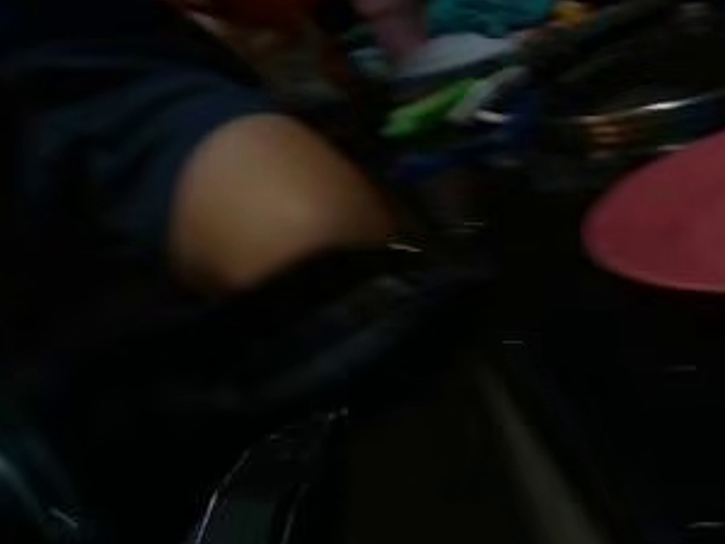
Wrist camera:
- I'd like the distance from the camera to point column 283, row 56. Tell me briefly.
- That's 116.3 centimeters.
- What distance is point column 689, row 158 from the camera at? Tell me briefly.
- 42.9 centimeters or so.
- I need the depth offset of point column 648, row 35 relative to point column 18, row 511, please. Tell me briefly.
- 53.1 centimeters behind.
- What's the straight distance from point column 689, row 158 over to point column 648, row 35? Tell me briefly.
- About 36.4 centimeters.
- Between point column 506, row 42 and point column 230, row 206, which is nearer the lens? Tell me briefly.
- Point column 230, row 206 is in front.
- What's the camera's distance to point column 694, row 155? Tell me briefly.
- I'd estimate 43.0 centimeters.
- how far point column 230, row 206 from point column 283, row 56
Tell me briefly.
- Around 45.6 centimeters, point to point.
